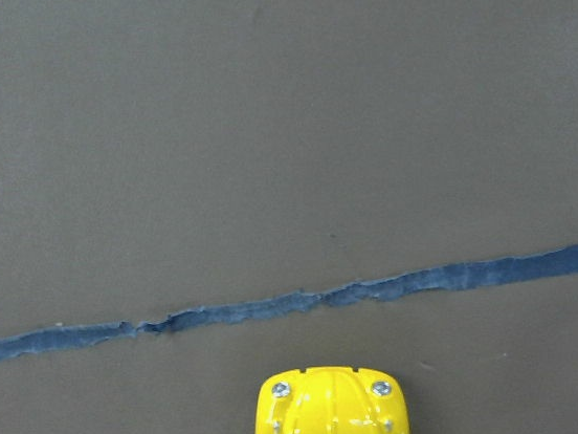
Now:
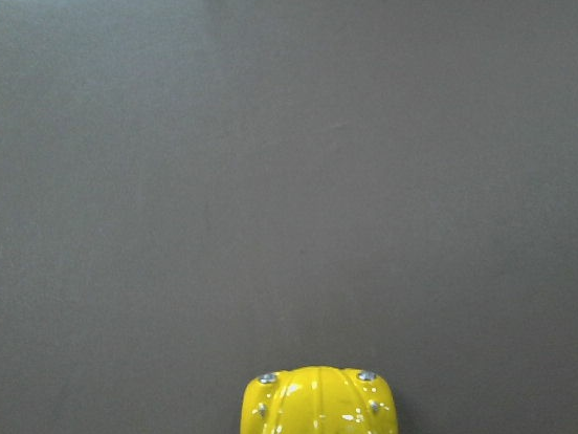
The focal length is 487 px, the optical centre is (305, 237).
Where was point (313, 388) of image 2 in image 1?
moved
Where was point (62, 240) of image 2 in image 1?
out of view
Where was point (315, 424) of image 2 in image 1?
moved
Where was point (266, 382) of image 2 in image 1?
moved
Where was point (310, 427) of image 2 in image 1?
moved
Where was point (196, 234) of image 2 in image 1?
out of view
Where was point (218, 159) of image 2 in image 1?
out of view
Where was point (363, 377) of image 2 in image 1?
moved
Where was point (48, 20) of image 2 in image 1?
out of view
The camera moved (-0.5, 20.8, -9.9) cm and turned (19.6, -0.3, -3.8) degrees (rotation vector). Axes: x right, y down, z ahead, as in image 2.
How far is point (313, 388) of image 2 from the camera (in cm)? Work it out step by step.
In image 1: it moved, so can't triangulate
Estimated depth ≈ 14.4 cm
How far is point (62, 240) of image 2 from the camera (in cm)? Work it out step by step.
In image 1: out of view, so can't triangulate
Estimated depth ≈ 20.0 cm
